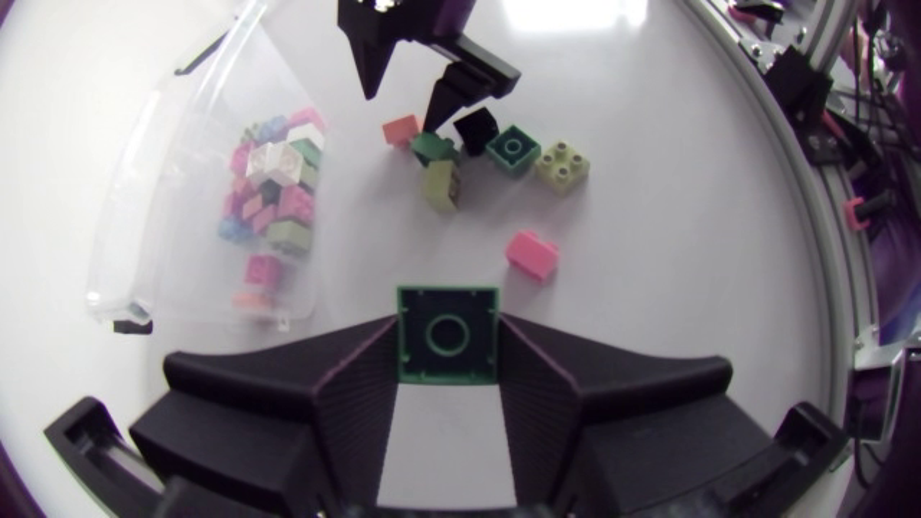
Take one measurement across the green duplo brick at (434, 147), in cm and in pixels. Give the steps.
Physical span ≈ 3.2 cm
Edges: (414, 151), (453, 145)
Span in the image = sqrt((453 - 414)^2 + (151 - 145)^2) = 39 px
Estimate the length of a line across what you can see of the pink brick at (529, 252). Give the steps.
Physical span ≈ 3.4 cm
Edges: (512, 242), (556, 268)
Span in the image = sqrt((556 - 512)^2 + (268 - 242)^2) = 51 px
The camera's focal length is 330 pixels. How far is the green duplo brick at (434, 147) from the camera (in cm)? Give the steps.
Distance = focal length * physical span / span in the image = 330 * 3.2 / 39 = 27.1 cm
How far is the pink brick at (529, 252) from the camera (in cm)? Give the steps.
Distance = focal length * physical span / span in the image = 330 * 3.4 / 51 = 22.0 cm
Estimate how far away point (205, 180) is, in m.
0.158
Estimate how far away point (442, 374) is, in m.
0.096
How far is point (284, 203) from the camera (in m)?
0.260
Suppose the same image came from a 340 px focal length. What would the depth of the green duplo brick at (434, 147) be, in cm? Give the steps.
Distance = focal length * physical span / span in the image = 340 * 3.2 / 39 = 27.9 cm
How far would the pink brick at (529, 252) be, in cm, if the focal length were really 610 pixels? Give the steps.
Distance = focal length * physical span / span in the image = 610 * 3.4 / 51 = 40.7 cm
